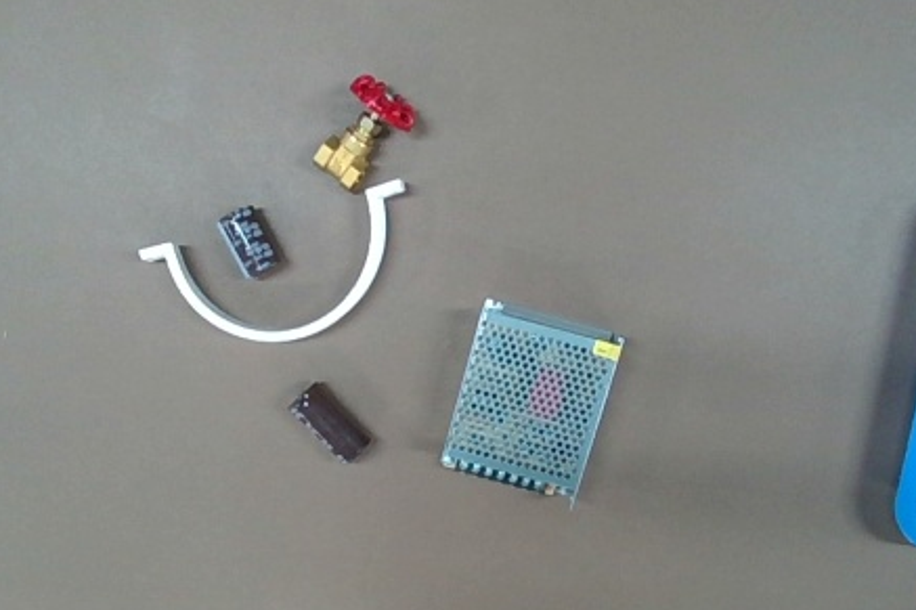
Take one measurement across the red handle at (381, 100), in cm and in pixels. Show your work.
Real size: about 4.9 cm
Edges: (354, 81), (413, 124)
Size in pixels = sqrt((413 - 354)^2 + (124 - 81)^2) = 73 px
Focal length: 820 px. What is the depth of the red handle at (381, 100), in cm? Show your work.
Distance = focal length * real size / size in pixels = 820 * 4.9 / 73 = 55.0 cm
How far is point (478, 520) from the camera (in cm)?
63.0
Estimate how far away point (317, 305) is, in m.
0.612
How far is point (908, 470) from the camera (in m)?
0.575
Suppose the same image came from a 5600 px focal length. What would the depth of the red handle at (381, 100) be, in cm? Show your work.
Distance = focal length * real size / size in pixels = 5600 * 4.9 / 73 = 375.9 cm
